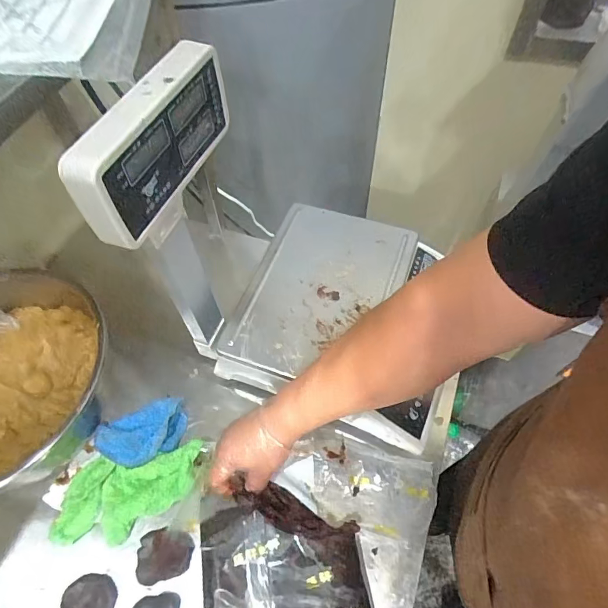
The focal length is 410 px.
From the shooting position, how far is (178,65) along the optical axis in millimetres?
407

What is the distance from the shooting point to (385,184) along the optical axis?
4.178 ft

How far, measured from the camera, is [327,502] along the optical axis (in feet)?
1.888

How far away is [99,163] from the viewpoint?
1.100 feet

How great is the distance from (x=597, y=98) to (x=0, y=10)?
75.0 cm

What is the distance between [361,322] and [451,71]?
39.62 inches

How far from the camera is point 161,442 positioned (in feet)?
1.964

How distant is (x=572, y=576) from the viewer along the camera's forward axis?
230 millimetres

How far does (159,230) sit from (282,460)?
0.999ft

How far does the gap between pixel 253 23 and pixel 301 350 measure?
0.770m

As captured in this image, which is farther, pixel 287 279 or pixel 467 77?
pixel 467 77

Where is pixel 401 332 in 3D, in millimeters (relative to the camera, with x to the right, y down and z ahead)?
(87, 25, 368)

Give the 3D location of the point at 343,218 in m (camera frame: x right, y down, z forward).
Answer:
(0.066, -0.142, 0.690)

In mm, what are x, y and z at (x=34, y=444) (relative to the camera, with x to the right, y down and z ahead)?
(-421, 220, 633)

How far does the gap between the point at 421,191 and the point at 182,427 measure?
3.296ft

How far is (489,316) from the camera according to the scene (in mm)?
336

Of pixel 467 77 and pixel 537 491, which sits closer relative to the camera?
pixel 537 491

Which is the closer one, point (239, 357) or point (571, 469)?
point (571, 469)

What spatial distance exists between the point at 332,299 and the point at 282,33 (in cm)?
72.9

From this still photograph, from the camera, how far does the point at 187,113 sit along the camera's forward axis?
0.432 m

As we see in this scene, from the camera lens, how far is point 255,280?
0.661m

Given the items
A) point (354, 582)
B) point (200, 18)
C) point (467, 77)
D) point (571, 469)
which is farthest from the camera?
point (467, 77)

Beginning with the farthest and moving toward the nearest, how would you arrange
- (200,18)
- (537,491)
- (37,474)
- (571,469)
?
1. (200,18)
2. (37,474)
3. (537,491)
4. (571,469)
